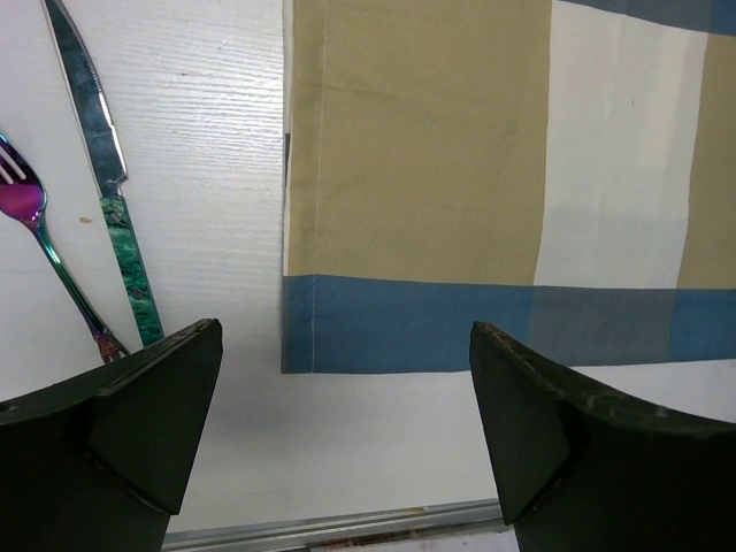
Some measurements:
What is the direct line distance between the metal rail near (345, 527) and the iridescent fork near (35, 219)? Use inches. roughly 11.4 inches
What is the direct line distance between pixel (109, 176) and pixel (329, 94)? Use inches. roughly 5.4 inches
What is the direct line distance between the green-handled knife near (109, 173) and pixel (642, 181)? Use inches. roughly 14.5 inches
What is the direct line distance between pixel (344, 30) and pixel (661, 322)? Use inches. roughly 13.1 inches
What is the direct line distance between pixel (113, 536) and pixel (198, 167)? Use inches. roughly 8.7 inches
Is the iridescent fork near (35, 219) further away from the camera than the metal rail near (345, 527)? Nope.
